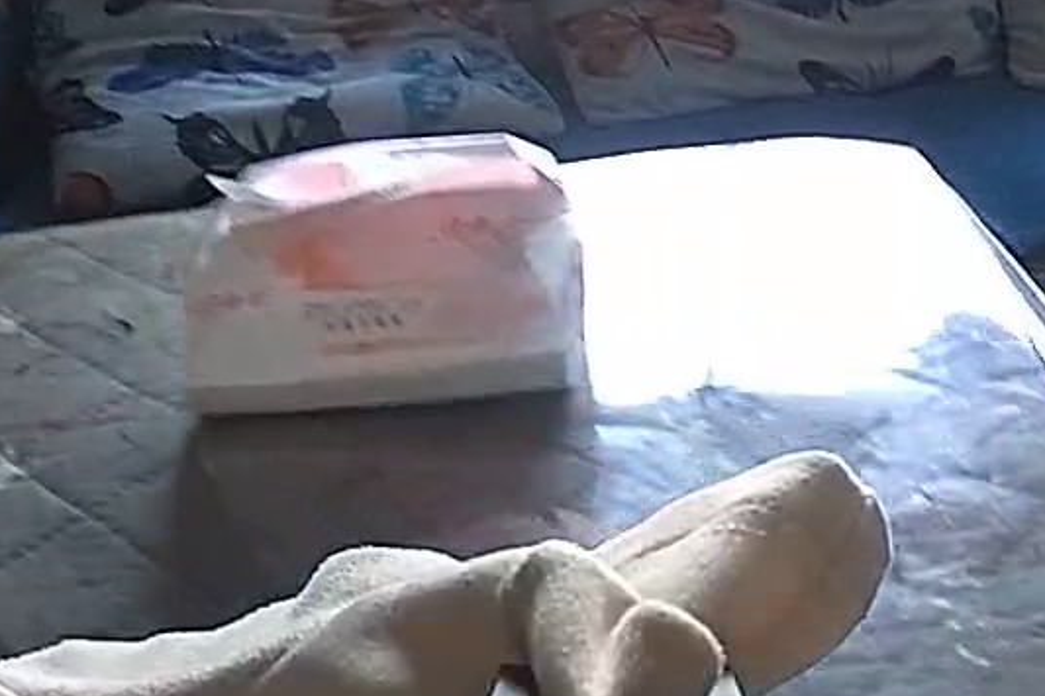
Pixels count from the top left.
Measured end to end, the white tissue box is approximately 11.8 centimetres.
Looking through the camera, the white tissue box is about 43.0 centimetres away.
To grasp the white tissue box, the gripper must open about 8.1 centimetres.
